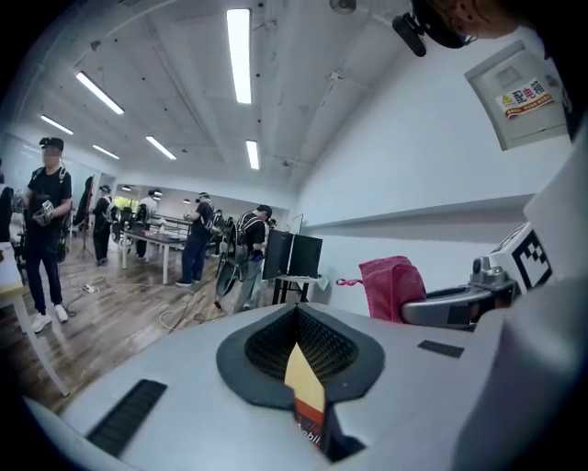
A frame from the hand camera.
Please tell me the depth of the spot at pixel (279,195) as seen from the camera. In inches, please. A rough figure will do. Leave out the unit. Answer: 191
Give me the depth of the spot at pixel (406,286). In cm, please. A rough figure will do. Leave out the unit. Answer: 14
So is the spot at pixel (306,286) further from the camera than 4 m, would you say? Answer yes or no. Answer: no
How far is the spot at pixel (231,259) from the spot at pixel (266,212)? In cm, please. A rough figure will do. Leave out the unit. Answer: 74
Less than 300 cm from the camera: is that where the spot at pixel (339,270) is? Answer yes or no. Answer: yes
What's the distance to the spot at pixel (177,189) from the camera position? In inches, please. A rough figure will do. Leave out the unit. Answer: 159
